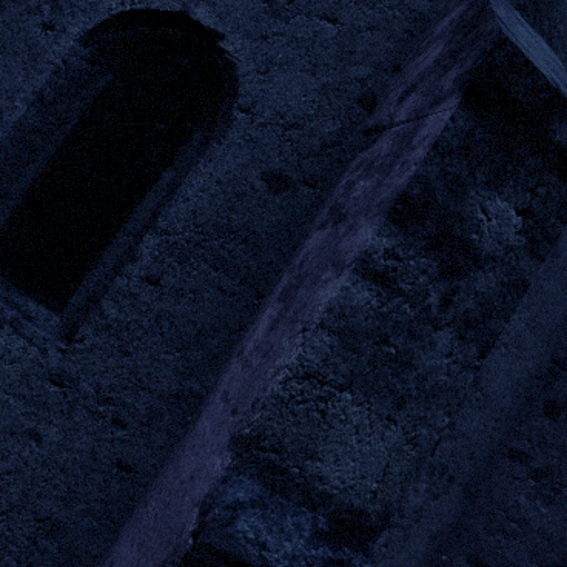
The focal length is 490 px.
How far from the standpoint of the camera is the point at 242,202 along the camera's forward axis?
2.83m

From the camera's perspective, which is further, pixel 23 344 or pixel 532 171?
pixel 23 344

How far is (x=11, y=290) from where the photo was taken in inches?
119

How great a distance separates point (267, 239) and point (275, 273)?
193 millimetres

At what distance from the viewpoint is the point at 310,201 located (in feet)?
9.08

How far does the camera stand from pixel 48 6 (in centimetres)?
329

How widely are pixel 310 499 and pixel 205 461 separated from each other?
43cm

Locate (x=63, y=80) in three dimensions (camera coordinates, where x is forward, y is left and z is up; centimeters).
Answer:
(327, 124, 115)

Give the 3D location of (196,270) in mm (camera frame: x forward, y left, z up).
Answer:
(2779, 445, 53)

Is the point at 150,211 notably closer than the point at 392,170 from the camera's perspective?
No

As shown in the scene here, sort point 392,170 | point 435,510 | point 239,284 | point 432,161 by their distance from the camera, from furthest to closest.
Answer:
point 435,510 → point 239,284 → point 392,170 → point 432,161

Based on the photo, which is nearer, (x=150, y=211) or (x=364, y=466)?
(x=364, y=466)

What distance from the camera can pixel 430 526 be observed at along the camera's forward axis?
12.3ft

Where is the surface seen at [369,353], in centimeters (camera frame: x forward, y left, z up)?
(165, -30, -24)

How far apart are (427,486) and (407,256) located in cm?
257

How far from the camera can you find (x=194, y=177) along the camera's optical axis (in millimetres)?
2905

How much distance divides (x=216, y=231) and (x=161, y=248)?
31 cm

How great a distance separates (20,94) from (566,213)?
9.78 feet

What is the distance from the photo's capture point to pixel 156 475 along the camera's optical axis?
2.50 meters

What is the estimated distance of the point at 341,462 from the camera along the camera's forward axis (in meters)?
1.60

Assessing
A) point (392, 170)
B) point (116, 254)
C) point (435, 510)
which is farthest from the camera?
point (435, 510)

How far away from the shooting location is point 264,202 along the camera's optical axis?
111 inches

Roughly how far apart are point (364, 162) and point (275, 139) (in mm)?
658
